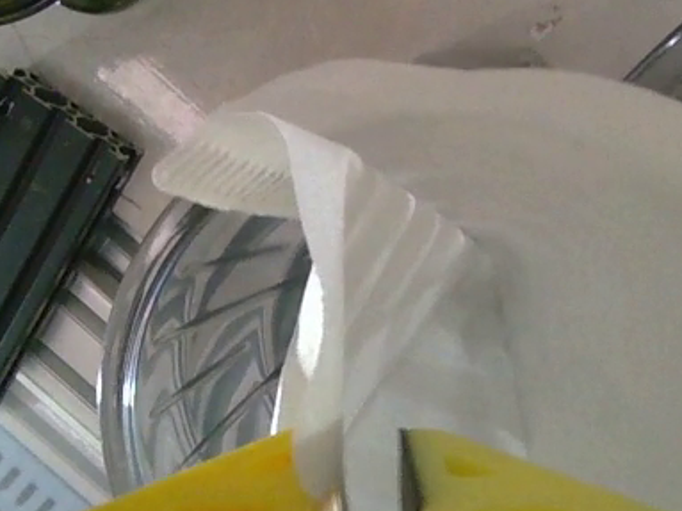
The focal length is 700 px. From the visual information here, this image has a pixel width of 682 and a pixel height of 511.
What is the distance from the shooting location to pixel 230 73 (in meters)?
0.261

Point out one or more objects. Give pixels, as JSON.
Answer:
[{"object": "white coffee filter", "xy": [652, 267]}, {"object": "grey dripper", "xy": [216, 285]}]

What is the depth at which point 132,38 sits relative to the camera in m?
0.264

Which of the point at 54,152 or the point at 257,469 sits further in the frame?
the point at 54,152

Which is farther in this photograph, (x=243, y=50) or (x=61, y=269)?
(x=61, y=269)

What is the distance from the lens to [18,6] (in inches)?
7.20

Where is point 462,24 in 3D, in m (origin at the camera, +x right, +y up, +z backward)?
(0.042, 0.081, -0.239)

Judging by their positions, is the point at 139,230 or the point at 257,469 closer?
the point at 257,469

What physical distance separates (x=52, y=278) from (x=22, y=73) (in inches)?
3.20

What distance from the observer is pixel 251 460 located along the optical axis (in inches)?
3.18

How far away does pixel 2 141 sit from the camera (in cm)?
26.5

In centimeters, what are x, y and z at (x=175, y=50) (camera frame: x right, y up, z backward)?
(-6.3, 7.8, -26.2)

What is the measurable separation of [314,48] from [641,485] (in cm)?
18.4

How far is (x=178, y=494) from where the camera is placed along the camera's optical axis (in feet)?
0.242

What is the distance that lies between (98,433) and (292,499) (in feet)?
0.914

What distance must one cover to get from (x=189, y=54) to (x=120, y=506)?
21.8cm

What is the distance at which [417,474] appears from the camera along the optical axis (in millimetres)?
77

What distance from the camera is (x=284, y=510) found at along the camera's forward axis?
0.230 feet
